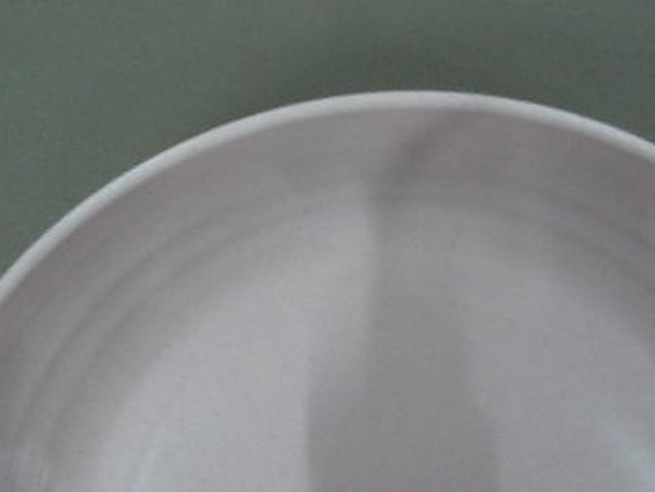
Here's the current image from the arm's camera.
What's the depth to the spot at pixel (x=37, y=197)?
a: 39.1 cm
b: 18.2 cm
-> b
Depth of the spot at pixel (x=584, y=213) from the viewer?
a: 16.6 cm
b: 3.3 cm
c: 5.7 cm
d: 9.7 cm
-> a
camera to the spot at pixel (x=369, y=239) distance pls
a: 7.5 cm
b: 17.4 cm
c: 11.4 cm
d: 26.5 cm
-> b
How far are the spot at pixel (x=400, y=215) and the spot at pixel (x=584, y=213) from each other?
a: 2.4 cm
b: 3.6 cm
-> b
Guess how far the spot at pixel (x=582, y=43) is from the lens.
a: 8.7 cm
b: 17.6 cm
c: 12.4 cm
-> b
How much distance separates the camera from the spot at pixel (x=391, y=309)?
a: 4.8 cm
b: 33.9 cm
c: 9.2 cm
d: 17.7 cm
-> d
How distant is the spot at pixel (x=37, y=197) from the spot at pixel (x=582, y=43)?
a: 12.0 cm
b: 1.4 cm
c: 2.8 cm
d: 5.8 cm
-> a
